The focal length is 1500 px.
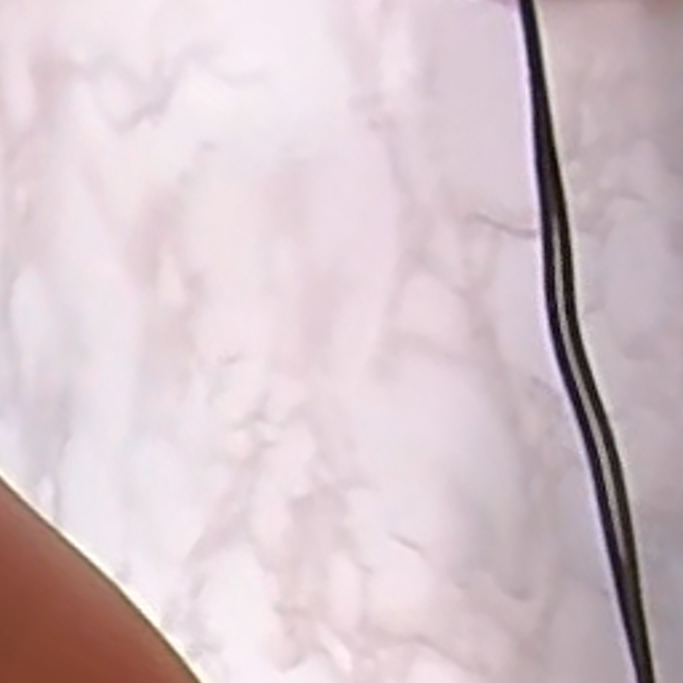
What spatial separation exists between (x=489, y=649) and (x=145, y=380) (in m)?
0.196

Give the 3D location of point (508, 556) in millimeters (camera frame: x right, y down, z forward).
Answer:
(52, 67, 477)

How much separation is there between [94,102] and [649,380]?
281 millimetres

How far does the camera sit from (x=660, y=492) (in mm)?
428

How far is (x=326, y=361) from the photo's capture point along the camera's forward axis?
1.693 feet

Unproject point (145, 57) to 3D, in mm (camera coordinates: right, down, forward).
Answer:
(-75, -108, 565)

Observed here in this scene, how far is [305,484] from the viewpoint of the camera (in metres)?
0.550

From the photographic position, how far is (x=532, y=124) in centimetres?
38.8

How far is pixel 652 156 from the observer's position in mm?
397

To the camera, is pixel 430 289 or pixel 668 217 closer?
pixel 668 217

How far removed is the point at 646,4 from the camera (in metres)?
0.380

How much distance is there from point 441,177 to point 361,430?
0.100 m

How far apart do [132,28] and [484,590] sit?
24.7cm

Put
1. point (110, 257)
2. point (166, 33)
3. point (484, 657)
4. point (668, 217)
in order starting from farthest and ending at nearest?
1. point (110, 257)
2. point (166, 33)
3. point (484, 657)
4. point (668, 217)

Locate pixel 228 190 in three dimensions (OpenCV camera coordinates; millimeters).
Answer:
(-41, -55, 545)

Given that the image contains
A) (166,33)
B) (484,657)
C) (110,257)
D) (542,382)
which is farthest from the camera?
(110,257)

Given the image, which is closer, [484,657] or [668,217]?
[668,217]

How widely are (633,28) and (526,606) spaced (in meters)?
0.187

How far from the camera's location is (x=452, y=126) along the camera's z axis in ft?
1.479

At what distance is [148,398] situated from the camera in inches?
24.47

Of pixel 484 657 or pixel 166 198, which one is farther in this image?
pixel 166 198

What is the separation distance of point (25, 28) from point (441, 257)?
242 mm

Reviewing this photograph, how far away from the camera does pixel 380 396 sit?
505mm
